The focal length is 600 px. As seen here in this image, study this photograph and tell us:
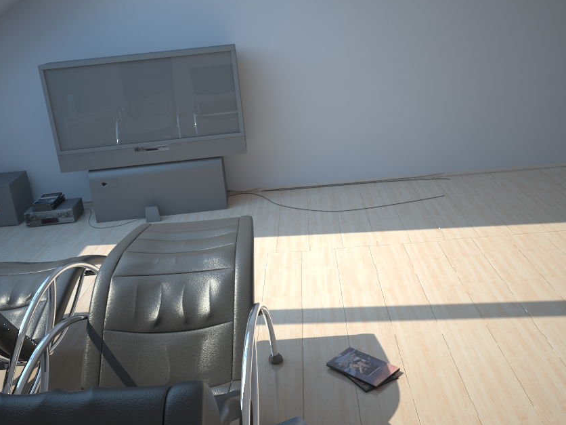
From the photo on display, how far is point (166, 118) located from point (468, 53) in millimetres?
2808

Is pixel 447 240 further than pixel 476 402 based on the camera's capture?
Yes

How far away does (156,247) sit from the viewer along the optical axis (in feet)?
9.52

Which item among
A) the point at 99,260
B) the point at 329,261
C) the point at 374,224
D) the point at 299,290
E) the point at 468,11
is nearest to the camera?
the point at 99,260

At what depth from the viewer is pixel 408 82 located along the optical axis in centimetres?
561

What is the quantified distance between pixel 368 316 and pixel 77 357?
65.1 inches

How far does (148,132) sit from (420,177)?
8.66ft

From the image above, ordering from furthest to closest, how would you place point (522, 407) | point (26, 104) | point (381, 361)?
point (26, 104), point (381, 361), point (522, 407)

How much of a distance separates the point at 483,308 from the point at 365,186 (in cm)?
256

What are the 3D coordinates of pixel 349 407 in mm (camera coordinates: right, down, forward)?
(298, 878, 2721)

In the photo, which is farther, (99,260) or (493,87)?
(493,87)

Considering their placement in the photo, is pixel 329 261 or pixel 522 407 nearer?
pixel 522 407

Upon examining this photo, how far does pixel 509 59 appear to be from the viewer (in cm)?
553

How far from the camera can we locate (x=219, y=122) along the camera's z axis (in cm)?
536

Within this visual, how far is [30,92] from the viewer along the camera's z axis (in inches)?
226

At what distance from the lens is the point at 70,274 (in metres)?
3.09

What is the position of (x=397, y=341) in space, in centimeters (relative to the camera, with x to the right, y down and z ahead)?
(61, 68, 320)

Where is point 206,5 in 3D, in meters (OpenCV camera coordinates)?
(-0.70, -1.87, 5.43)

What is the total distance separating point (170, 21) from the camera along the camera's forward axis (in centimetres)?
548

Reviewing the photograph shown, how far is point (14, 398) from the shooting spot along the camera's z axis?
54.3 inches

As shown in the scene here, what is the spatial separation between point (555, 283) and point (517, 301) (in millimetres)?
347

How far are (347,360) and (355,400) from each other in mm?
285

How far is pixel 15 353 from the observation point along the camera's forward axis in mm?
2380
